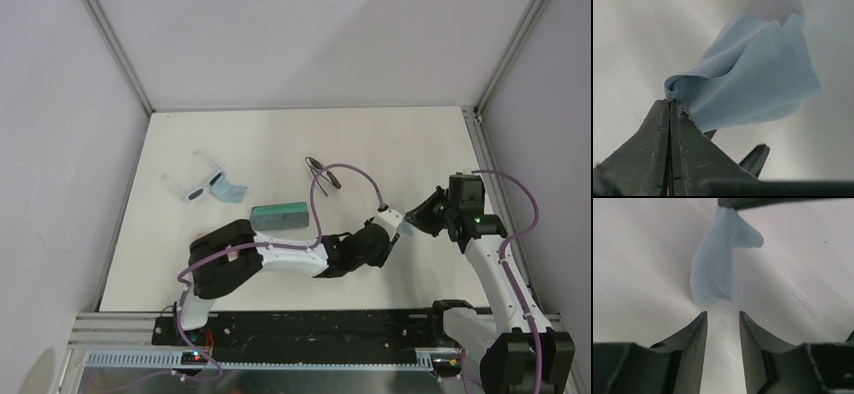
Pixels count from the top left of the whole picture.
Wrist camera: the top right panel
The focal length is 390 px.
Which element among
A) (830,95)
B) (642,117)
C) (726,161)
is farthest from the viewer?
(642,117)

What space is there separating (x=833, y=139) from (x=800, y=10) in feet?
0.285

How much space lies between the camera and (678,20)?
0.288 metres

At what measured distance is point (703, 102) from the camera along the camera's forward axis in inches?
6.13

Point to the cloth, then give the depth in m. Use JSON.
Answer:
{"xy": [749, 76], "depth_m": 0.161}

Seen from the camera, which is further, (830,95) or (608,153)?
(608,153)

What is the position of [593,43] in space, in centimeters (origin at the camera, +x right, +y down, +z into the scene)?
(-12.3, -5.1, 35.5)

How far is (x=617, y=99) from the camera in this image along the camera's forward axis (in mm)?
372

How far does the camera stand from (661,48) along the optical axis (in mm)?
311

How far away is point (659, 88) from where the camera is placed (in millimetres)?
333

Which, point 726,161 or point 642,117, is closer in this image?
point 726,161

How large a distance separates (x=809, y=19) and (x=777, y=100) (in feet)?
0.293

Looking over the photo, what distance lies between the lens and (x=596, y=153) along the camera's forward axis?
43.9 cm

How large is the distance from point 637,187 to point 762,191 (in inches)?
1.63

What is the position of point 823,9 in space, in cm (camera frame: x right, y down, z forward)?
(5.7, -5.1, 22.8)

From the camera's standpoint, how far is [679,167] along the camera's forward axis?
0.277ft

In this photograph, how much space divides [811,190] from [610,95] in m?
0.361

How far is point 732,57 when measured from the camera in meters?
0.165
